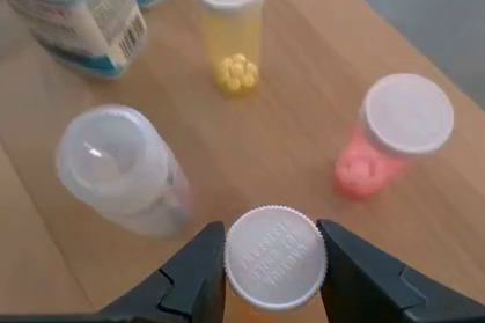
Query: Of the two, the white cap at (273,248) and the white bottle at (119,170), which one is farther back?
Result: the white bottle
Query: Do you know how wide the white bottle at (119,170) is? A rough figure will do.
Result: 0.03m
